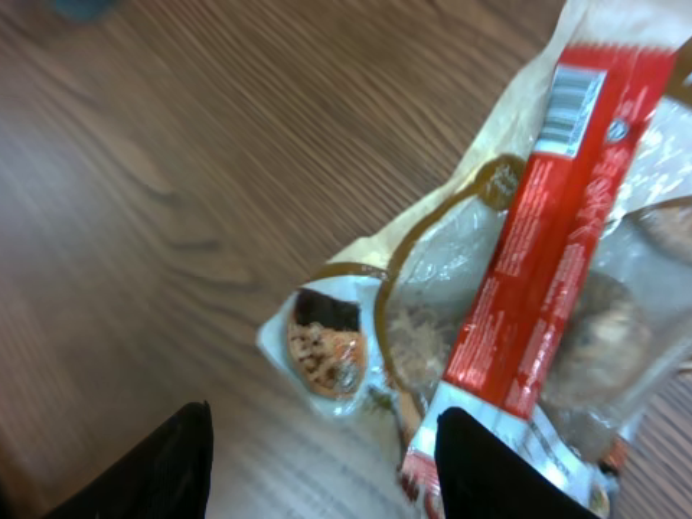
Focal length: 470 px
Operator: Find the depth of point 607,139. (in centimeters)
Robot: The depth is 15.1 centimeters.
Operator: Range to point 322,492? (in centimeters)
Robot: It's about 20.5 centimeters away.
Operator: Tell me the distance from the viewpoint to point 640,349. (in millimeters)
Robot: 147 millimeters, roughly.
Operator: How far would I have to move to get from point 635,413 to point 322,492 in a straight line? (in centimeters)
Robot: Best guess: 12.8 centimeters.
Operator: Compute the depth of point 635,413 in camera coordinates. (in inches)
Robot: I'd say 5.9 inches.
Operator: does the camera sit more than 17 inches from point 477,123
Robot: No.
